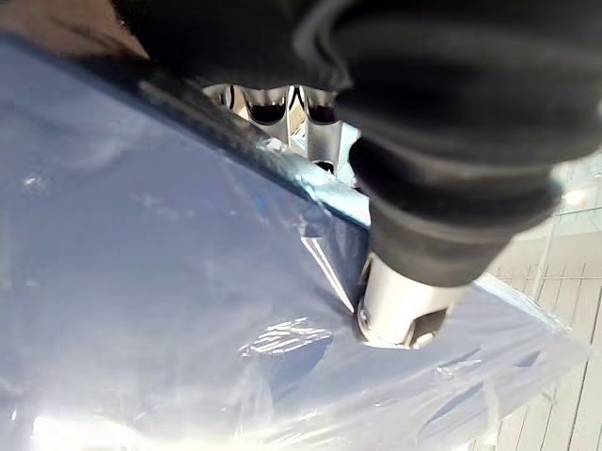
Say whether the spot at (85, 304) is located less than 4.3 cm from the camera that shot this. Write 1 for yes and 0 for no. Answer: 0
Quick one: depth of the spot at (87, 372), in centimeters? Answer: About 9.7 cm.
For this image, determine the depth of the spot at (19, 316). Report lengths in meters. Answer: About 0.079 m.
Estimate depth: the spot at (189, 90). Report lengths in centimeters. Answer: About 7.4 cm.
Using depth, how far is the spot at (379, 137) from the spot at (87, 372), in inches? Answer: About 4.7 in.
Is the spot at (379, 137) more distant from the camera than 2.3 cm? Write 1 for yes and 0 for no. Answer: 1
